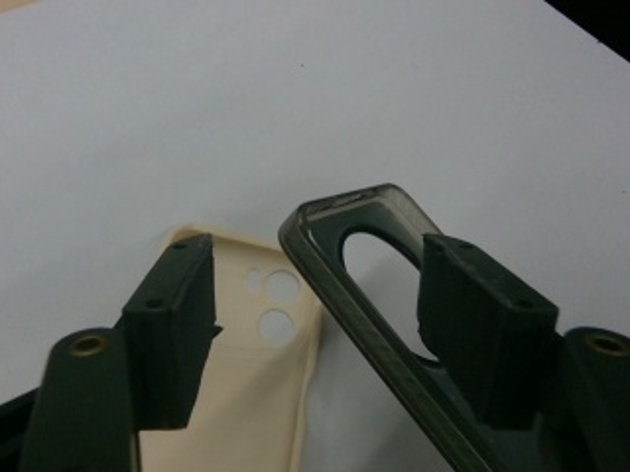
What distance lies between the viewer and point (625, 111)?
34.6cm

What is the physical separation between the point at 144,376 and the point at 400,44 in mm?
319

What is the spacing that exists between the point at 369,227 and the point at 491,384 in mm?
75

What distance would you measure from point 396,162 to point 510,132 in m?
0.10

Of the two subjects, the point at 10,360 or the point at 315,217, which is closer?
the point at 315,217

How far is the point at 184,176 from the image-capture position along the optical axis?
232mm

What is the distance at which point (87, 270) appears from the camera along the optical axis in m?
0.20

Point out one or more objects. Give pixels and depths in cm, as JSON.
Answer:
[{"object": "beige phone case", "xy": [260, 392], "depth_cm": 19.2}]

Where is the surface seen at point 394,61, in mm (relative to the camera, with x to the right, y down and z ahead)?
(57, -126, 314)

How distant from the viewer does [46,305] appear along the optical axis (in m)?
0.18

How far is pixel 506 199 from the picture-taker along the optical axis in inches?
11.02

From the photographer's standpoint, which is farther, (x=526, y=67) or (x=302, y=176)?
(x=526, y=67)

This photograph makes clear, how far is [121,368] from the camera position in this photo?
0.194 ft

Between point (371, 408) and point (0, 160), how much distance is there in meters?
0.23

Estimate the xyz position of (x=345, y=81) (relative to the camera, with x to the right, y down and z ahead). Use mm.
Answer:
(20, -106, 294)

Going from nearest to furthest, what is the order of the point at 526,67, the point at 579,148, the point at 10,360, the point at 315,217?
1. the point at 315,217
2. the point at 10,360
3. the point at 579,148
4. the point at 526,67

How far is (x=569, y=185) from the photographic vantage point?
0.30 meters

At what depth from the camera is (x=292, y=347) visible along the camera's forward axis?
8.06 inches
